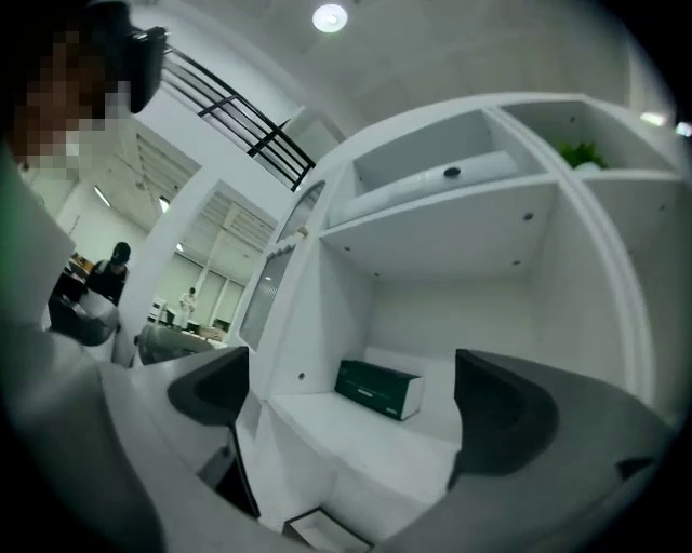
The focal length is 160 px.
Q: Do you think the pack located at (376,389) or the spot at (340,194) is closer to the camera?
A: The pack located at (376,389)
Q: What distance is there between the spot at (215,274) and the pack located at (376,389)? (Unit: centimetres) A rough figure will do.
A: 536 centimetres
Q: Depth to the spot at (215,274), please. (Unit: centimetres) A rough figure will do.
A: 398 centimetres
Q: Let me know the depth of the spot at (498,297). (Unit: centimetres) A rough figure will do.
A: 26 centimetres
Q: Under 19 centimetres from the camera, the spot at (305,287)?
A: No
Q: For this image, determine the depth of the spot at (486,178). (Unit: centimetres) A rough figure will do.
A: 15 centimetres
